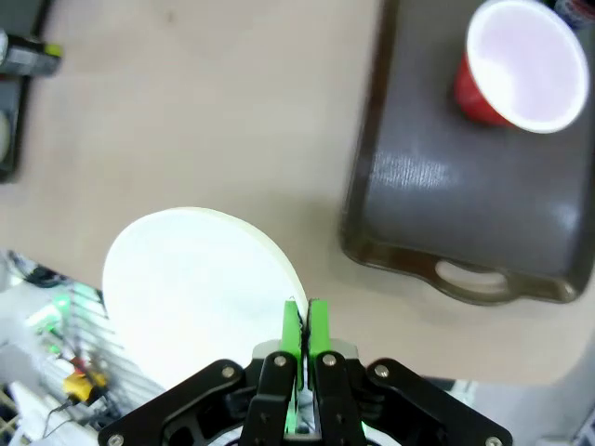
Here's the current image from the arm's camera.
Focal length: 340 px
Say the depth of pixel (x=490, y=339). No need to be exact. About 33 centimetres.
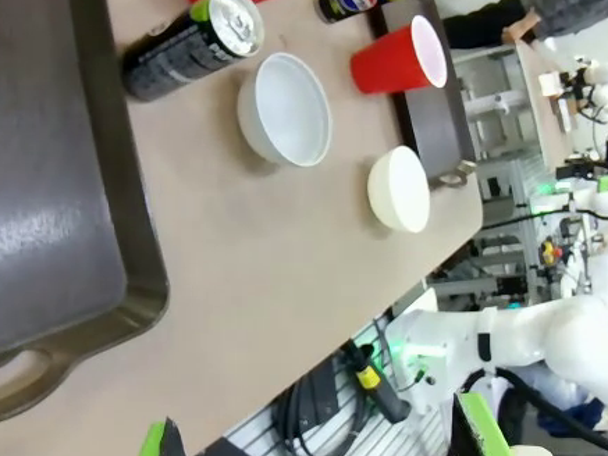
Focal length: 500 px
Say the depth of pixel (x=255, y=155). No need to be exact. About 49 centimetres.
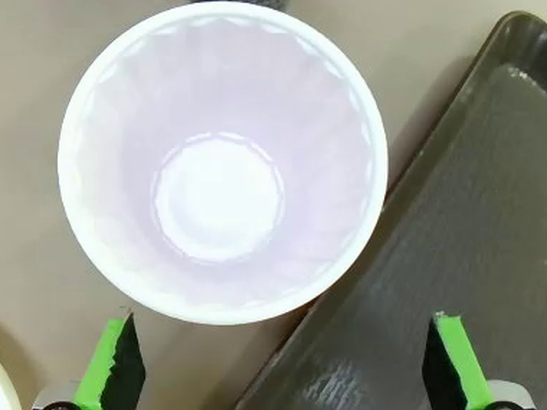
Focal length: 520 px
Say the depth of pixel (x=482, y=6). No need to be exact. About 29 centimetres.
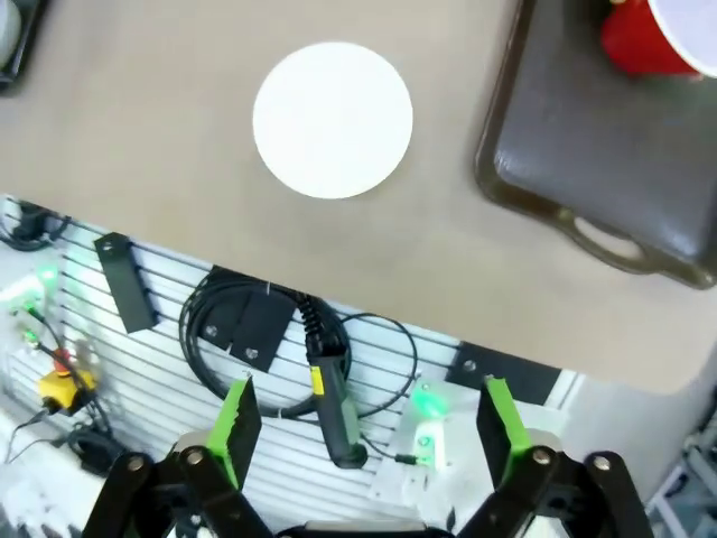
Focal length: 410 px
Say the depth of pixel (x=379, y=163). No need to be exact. About 27 centimetres.
